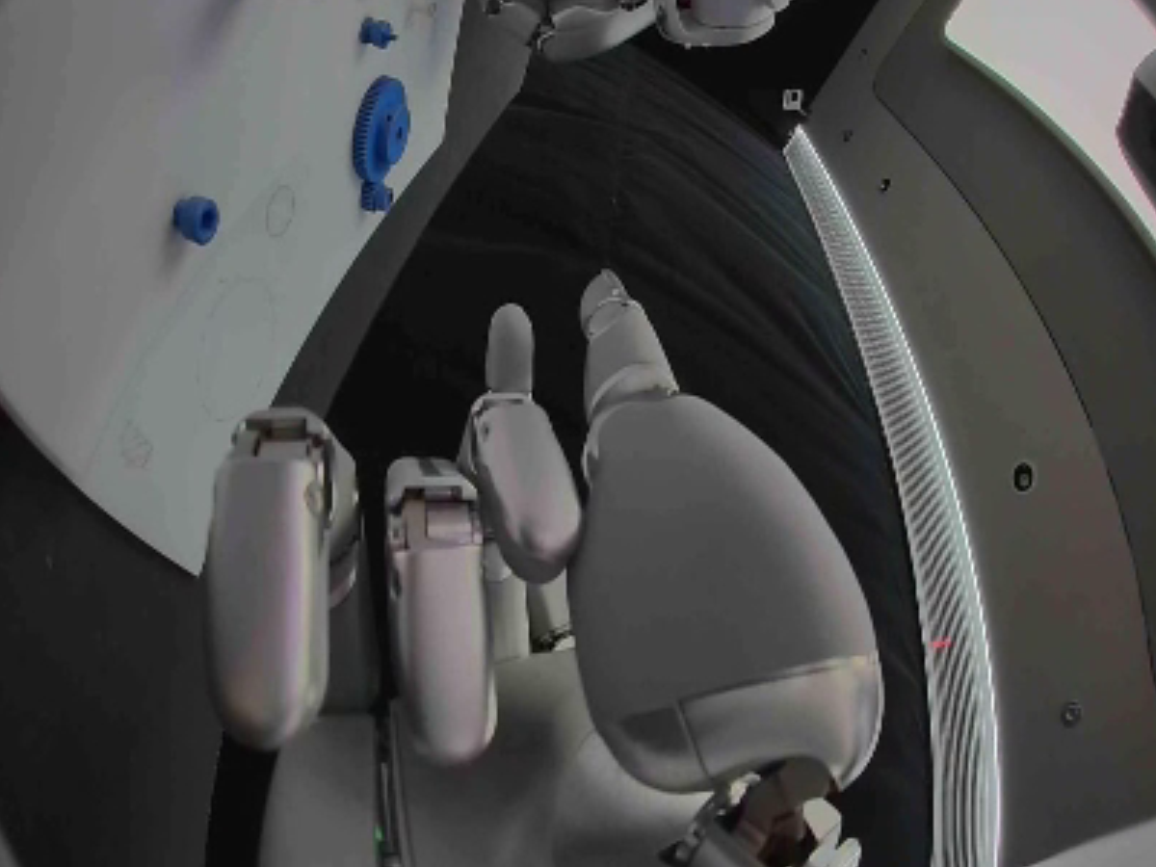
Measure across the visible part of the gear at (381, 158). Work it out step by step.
Real size ≈ 7.7 cm
Edge pixels: (381, 79), (381, 212)
Apparent size = 212 - 79 = 133 px
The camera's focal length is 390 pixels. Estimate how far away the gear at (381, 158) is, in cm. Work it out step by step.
Distance from the camera = focal length * real size / apparent size = 390 * 7.7 / 133 = 22.6 cm
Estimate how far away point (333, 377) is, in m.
0.32
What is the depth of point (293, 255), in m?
0.18
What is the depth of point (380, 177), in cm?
23.3
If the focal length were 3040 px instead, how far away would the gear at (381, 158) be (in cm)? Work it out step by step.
Distance from the camera = focal length * real size / apparent size = 3040 * 7.7 / 133 = 176.0 cm
